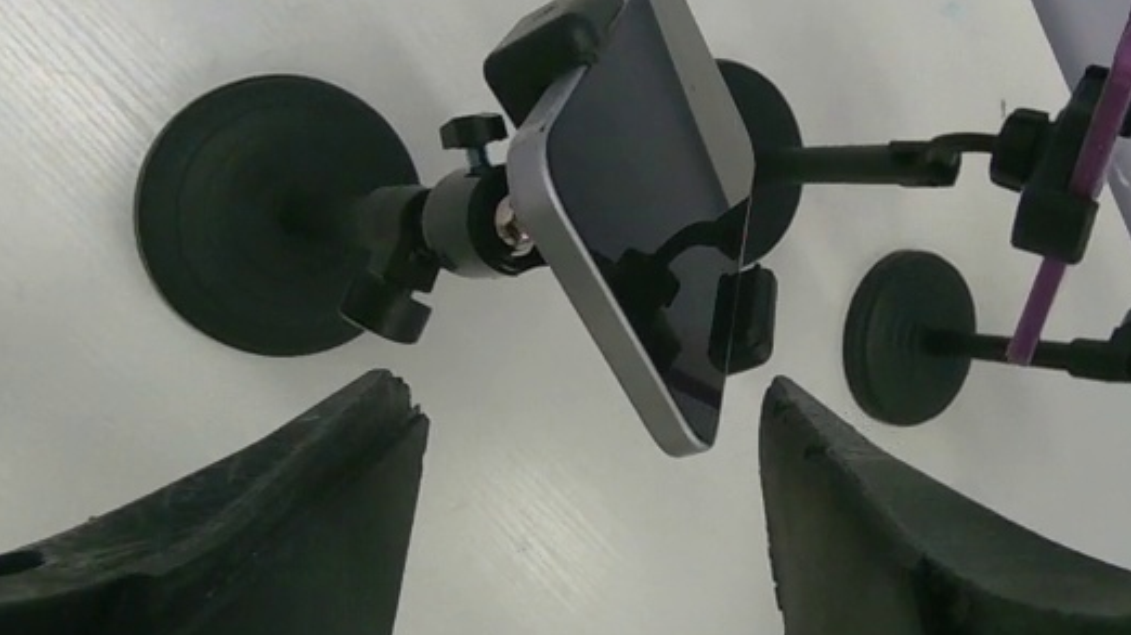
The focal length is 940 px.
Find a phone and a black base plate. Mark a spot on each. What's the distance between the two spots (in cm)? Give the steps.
Phone: at (631, 154), depth: about 19.0 cm
Black base plate: at (280, 144), depth: about 36.8 cm
Gap in the image plane: about 13.8 cm
Depth gap = 36.8 - 19.0 = 17.8 cm
Straight-line distance = sqrt(gap in the image plane^2 + depth gap^2) = sqrt(13.8^2 + 17.8^2) = 22.5 cm
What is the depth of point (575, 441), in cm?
47.2
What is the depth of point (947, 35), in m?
0.60
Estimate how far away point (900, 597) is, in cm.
7.1
